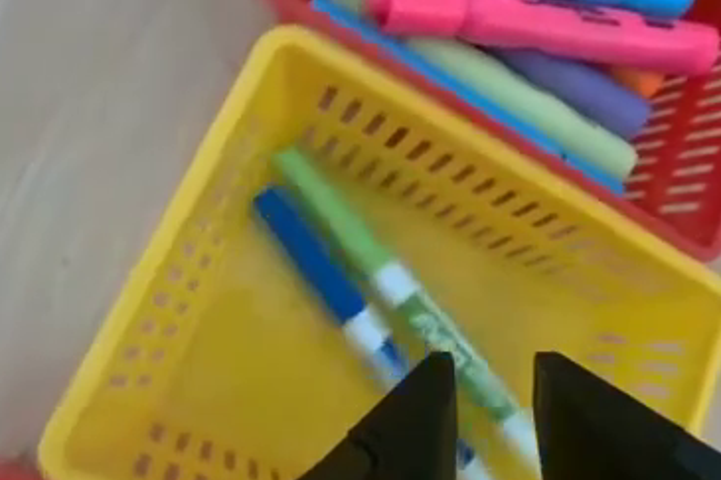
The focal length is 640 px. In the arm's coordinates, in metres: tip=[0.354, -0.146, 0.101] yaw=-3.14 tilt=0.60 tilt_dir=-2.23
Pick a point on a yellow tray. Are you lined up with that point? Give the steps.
Yellow tray: pixel (190, 238)
Spot straight below the gripper: (337, 356)
Offset right in the picture ≈ -0.047 m
Offset up in the picture ≈ 0.030 m
Picture right, in the arm's axes = (cos(yaw), sin(yaw)) = (cos(-3.14), sin(-3.14)) = (-1.000, -0.002)
Picture up, in the arm's axes = (-sin(yaw), cos(yaw)) = (0.002, -1.000)
Move = offset right × picture right + offset up × picture up = -0.047 × (-1.000, -0.002) + 0.030 × (0.002, -1.000) = (0.047, -0.030) m
Goal = tip + move = (0.354, -0.146) + (0.047, -0.030) = (0.401, -0.176) m
Distance to move = √(0.047² + (-0.030)²) = 0.056 m
Lined up (within 0.02 m)? 0.056 ≥ 0.02, so no
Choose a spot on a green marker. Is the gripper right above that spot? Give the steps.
Green marker: pixel (368, 257)
Spot straight below the gripper: (337, 356)
Offset right in the picture ≈ 0.000 m
Offset up in the picture ≈ 0.029 m
Picture right, in the arm's axes = (cos(yaw), sin(yaw)) = (cos(-3.14), sin(-3.14)) = (-1.000, -0.002)
Picture up, in the arm's axes = (-sin(yaw), cos(yaw)) = (0.002, -1.000)
Move = offset right × picture right + offset up × picture up = 0.000 × (-1.000, -0.002) + 0.029 × (0.002, -1.000) = (0.000, -0.029) m
Goal = tip + move = (0.354, -0.146) + (0.000, -0.029) = (0.354, -0.175) m
Distance to move = √(0.000² + (-0.029)²) = 0.029 m
Lined up (within 0.02 m)? 0.029 ≥ 0.02, so no
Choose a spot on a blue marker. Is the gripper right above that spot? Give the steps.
Blue marker: pixel (317, 267)
Spot straight below the gripper: (337, 356)
Offset right in the picture ≈ -0.011 m
Offset up in the picture ≈ 0.027 m
Picture right, in the arm's axes = (cos(yaw), sin(yaw)) = (cos(-3.14), sin(-3.14)) = (-1.000, -0.002)
Picture up, in the arm's axes = (-sin(yaw), cos(yaw)) = (0.002, -1.000)
Move = offset right × picture right + offset up × picture up = -0.011 × (-1.000, -0.002) + 0.027 × (0.002, -1.000) = (0.011, -0.027) m
Goal = tip + move = (0.354, -0.146) + (0.011, -0.027) = (0.365, -0.173) m
Distance to move = √(0.011² + (-0.027)²) = 0.029 m
Lined up (within 0.02 m)? 0.029 ≥ 0.02, so no
